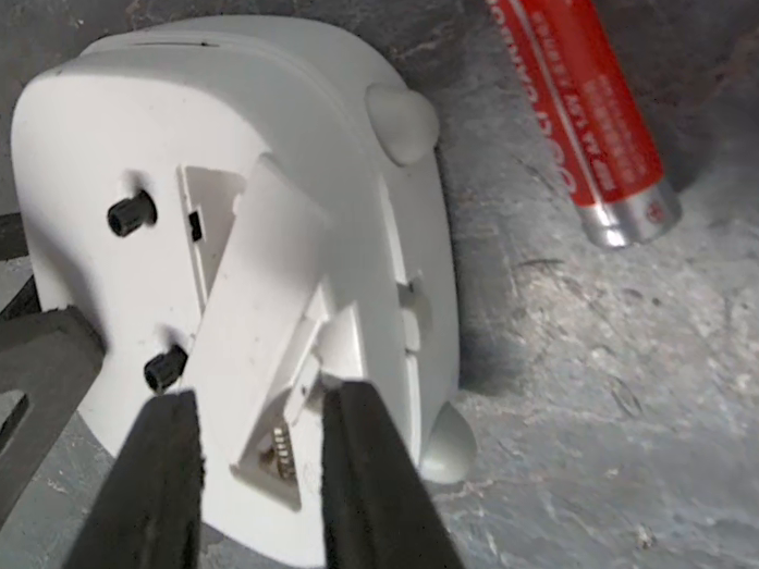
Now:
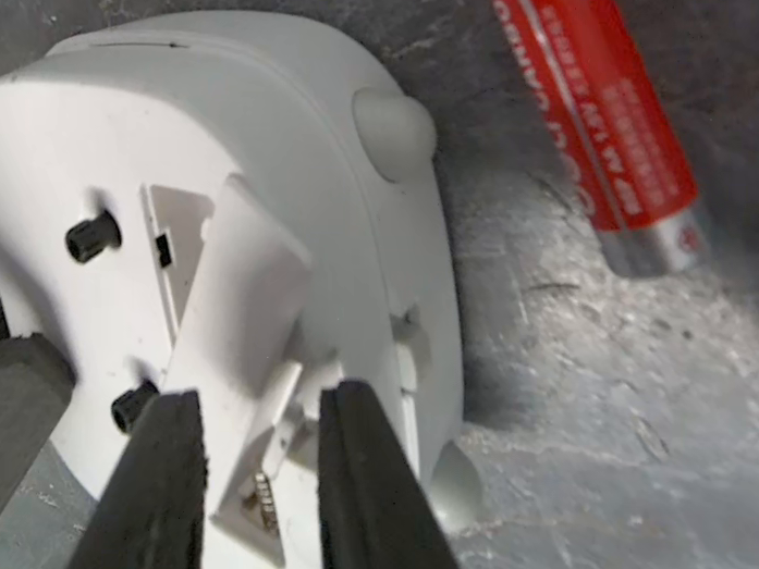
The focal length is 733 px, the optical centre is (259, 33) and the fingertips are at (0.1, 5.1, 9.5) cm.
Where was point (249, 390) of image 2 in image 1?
[271, 350]
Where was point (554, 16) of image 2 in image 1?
[543, 21]
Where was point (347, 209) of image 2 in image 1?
[362, 188]
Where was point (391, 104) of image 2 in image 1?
[400, 99]
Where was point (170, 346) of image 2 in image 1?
[199, 313]
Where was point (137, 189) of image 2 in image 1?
[173, 170]
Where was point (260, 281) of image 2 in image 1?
[285, 250]
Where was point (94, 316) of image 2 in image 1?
[126, 288]
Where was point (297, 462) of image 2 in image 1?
[314, 415]
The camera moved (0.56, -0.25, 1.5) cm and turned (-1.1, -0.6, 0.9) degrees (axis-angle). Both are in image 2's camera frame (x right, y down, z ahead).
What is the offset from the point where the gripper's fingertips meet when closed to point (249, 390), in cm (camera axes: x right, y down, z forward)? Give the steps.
Match in image 1: (271, 350)
Lens distortion: small
With the camera's turn undone = (271, 350) rotated by (1.1, 0.6, -0.9) degrees = (283, 333)
Disparity in y = 333 - 390 = -57 px
Pixels from centre = 333 - 33 = 300 px
Depth = (focal length * move down - pixels from centre * move ahead) / disparity = (733 * (-0.25) - 300 * 1.5) / (-57) = (-183.25 - 450) / (-57) = -633.25 / (-57) = 11.1 cm
Right of the camera ~ -0.2 cm
Down from the camera ~ 5.1 cm
Offset = (right, down, depth) - fingertips = (-0.2, 5.1, 11.1) - (0.1, 5.1, 9.5) = (-0.3, 0.0, 1.6) cm
Between the fingers? maybe
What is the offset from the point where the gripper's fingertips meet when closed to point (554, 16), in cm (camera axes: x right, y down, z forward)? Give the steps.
Match in image 1: (543, 21)
Lens distortion: small
With the camera's turn undone = (543, 21) rotated by (1.1, 0.6, -0.9) degrees = (552, 2)
Disparity in y = 2 - 16 = -14 px
Pixels from centre = 2 - 33 = -31 px
Depth = (focal length * move down - pixels from centre * move ahead) / disparity = (733 * (-0.25) - (-31) * 1.5) / (-14) = (-183.25 - (-46.5)) / (-14) = -136.75 / (-14) = 9.8 cm
Right of the camera = (x - centre x) * depth / focal length = (554 - 259) * 9.8 / 733 = 3.9 cm
Down from the camera = (y - centre y) * depth / focal length = (16 - 33) * 9.8 / 733 = -0.2 cm
Offset = (right, down, depth) - fingertips = (3.9, -0.2, 9.8) - (0.1, 5.1, 9.5) = (3.8, -5.3, 0.3) cm
Between the fingers? no
